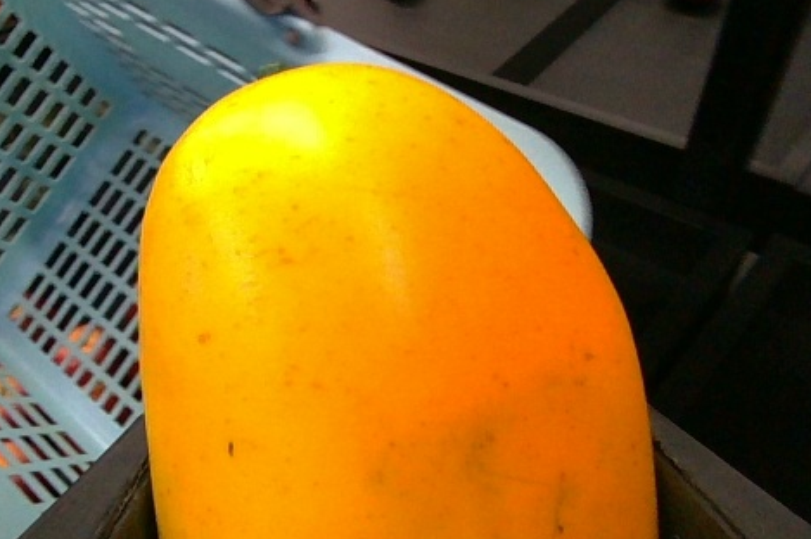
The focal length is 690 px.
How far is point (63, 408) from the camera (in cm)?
45.7
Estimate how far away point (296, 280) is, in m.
0.068
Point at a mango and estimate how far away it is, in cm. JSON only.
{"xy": [398, 417], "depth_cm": 6.5}
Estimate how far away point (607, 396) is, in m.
0.074
